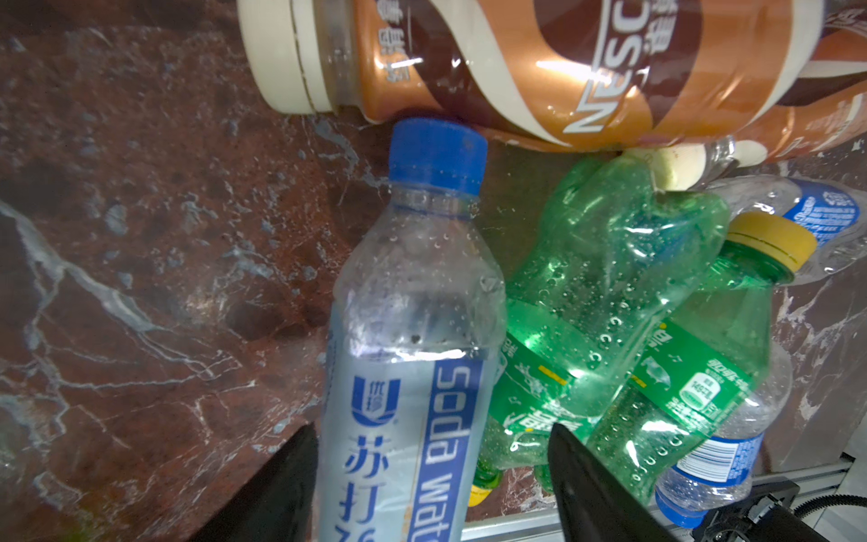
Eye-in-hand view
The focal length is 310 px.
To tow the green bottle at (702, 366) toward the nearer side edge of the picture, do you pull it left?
no
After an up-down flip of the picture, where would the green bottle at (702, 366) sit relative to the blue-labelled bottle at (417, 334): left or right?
right
